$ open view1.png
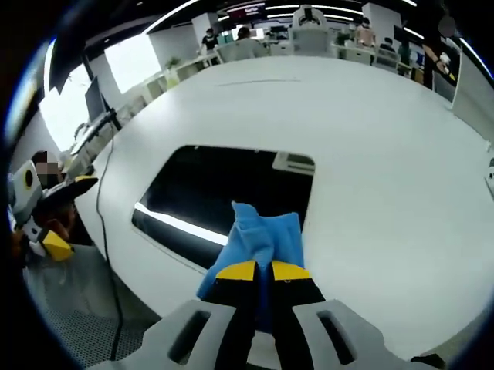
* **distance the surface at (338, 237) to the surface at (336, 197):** 0.05 meters
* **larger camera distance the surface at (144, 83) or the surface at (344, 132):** the surface at (144, 83)
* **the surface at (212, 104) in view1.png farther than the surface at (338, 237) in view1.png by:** 0.24 meters
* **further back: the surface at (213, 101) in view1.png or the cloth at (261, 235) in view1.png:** the surface at (213, 101) in view1.png
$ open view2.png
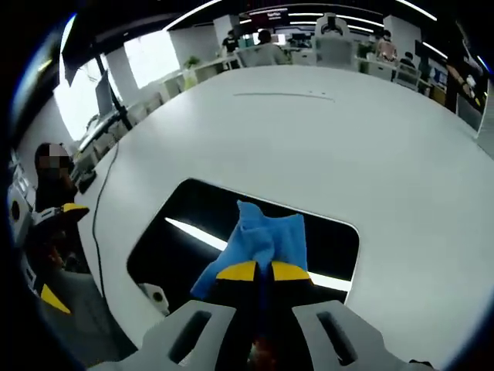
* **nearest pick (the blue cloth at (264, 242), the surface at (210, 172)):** the blue cloth at (264, 242)
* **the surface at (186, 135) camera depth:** 0.32 meters
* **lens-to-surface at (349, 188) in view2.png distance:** 0.17 meters
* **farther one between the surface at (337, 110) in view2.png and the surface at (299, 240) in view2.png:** the surface at (337, 110) in view2.png
